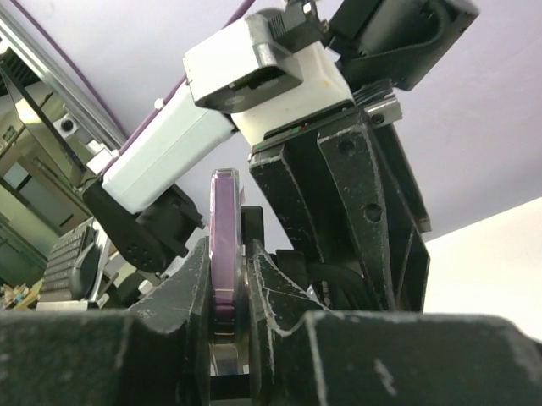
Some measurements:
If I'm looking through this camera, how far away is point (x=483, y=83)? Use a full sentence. Point (x=483, y=83) sits 581 millimetres from the camera.
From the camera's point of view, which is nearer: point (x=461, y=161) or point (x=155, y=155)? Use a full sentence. Looking at point (x=461, y=161) and point (x=155, y=155), the camera sits closer to point (x=155, y=155).
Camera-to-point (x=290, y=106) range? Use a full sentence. The z-distance from the camera to point (x=290, y=106) is 184 millimetres.
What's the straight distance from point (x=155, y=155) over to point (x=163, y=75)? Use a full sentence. Point (x=155, y=155) and point (x=163, y=75) sit about 378 millimetres from each other.
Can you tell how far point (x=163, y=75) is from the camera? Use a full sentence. From the lens, point (x=163, y=75) is about 647 millimetres away.
